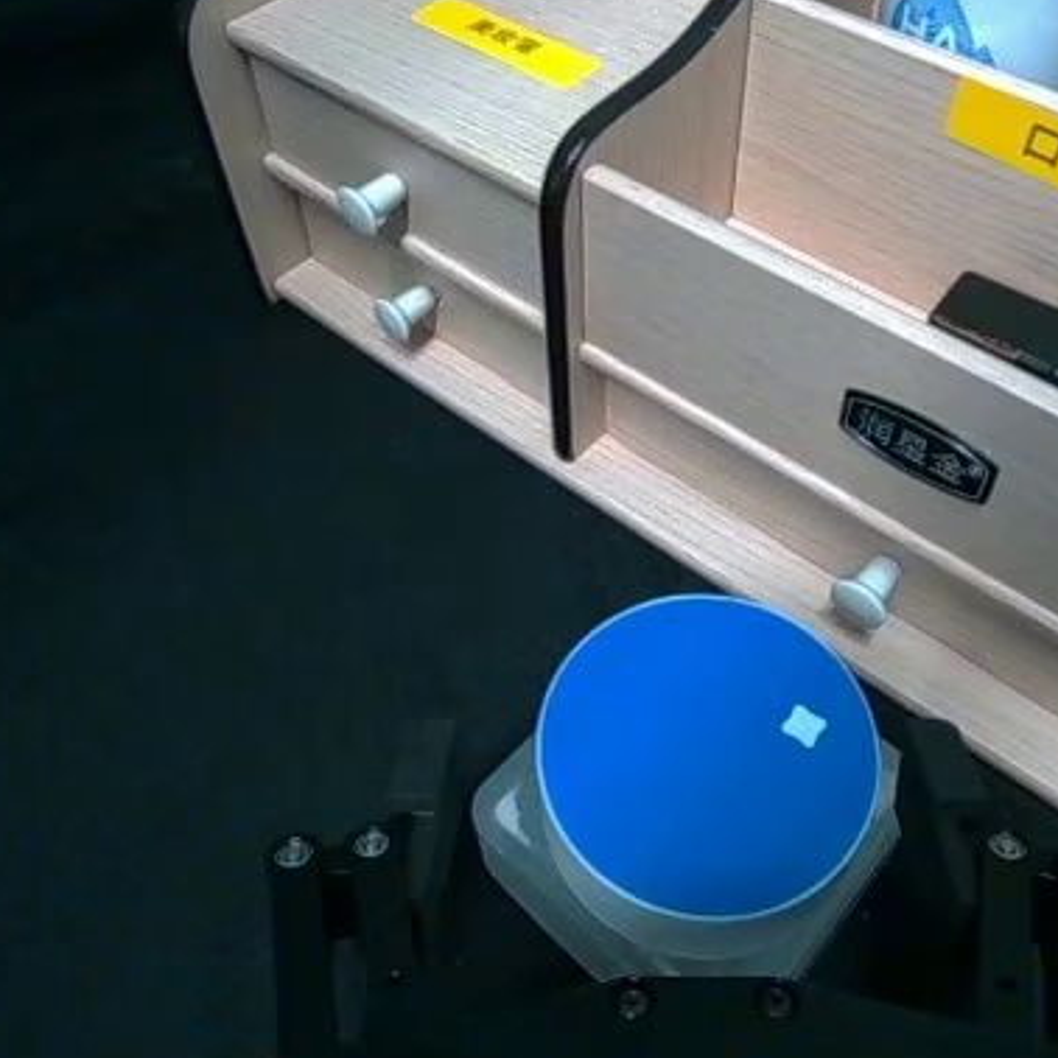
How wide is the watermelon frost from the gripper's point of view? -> The estimated width of the watermelon frost is 5.7cm.
